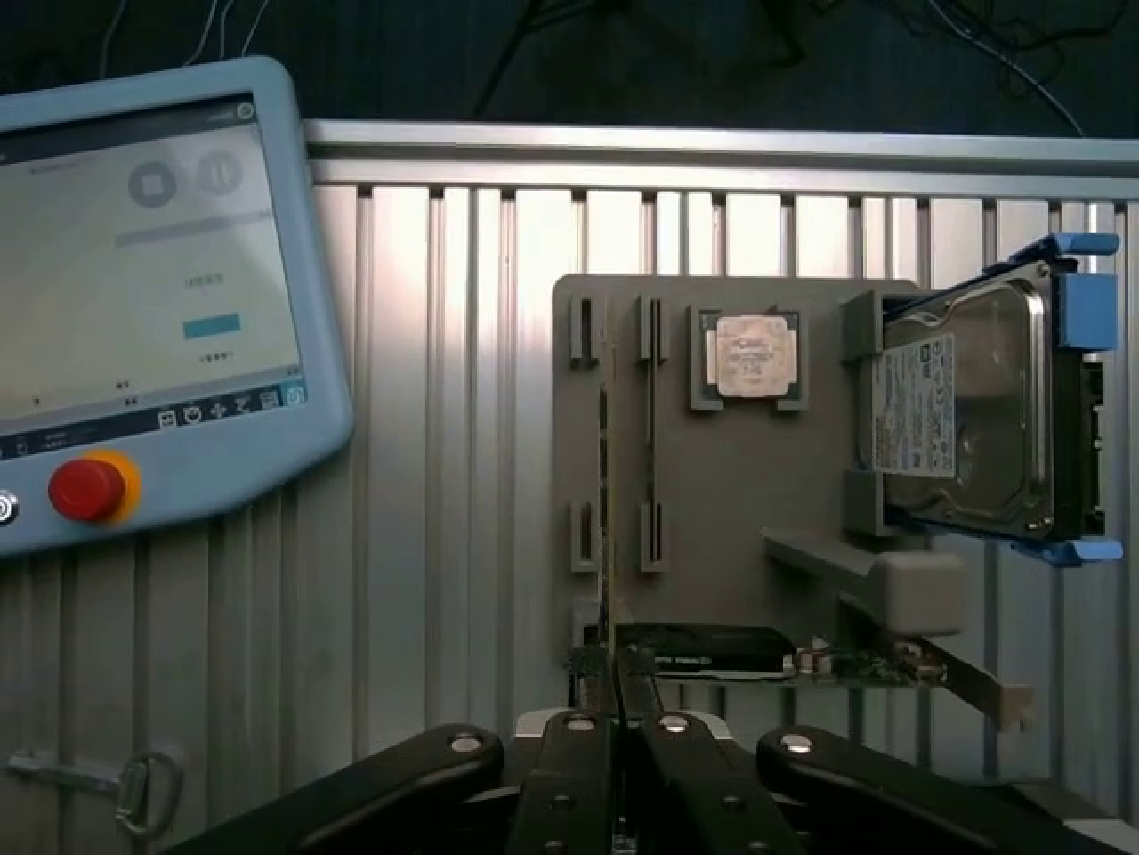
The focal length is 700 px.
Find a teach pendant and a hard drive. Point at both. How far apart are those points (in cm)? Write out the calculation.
Teach pendant: pixel (143, 303), depth ≈ 35.2 cm
Hard drive: pixel (970, 419), depth ≈ 28.1 cm
Difference across the image ≈ 38.3 cm
Depth difference = 35.2 − 28.1 = 7.1 cm
Straight-line distance = √(difference across the image² + depth difference²) = √(38.3² + 7.1²) = 39.0 cm
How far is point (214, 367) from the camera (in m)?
0.351
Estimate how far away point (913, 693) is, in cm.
39.5
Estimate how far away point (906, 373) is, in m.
0.331
